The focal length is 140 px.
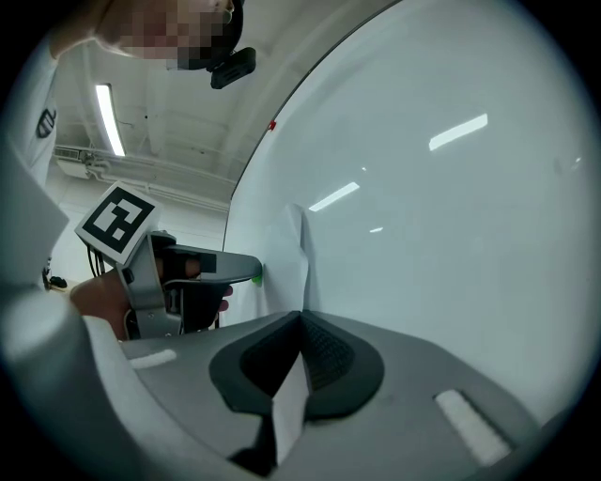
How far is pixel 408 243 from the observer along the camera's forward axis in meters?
0.06

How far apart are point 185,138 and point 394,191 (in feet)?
11.43

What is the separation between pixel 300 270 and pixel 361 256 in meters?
0.06

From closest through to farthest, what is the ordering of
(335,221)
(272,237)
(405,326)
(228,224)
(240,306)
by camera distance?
(405,326) < (335,221) < (272,237) < (240,306) < (228,224)

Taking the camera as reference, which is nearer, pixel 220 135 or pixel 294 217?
pixel 294 217

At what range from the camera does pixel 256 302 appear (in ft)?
0.62

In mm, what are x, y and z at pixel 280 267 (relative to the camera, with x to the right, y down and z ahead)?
(-23, 32, 153)

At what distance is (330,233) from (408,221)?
2.22 inches

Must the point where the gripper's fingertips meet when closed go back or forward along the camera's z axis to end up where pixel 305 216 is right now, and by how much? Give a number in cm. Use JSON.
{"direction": "forward", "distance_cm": 3.4}

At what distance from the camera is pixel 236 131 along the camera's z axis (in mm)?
2035

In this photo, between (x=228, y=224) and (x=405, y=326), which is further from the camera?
(x=228, y=224)

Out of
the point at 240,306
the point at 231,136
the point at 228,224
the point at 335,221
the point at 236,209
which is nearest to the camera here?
the point at 335,221

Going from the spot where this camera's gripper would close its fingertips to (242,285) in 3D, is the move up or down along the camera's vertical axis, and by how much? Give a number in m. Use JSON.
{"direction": "down", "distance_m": 0.037}

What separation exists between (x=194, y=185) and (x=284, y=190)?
3.45 metres

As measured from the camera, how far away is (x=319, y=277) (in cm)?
10.9

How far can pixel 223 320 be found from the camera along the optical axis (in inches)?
16.65

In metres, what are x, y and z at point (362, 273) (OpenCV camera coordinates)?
(0.037, 0.022, 0.082)

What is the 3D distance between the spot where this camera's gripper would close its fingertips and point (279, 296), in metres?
0.05

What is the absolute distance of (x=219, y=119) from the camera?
1776 millimetres

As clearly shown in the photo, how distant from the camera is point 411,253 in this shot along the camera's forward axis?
0.06m

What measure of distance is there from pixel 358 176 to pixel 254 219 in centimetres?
21.4

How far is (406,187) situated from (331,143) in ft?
0.29

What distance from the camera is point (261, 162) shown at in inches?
12.24

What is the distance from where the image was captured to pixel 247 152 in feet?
8.26

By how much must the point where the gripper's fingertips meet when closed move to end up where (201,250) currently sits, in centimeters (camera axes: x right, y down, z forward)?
(-9.5, -4.1, 2.0)

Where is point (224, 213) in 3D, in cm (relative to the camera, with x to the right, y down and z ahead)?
(-176.2, -56.9, 300.9)

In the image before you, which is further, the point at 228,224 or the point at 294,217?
the point at 228,224
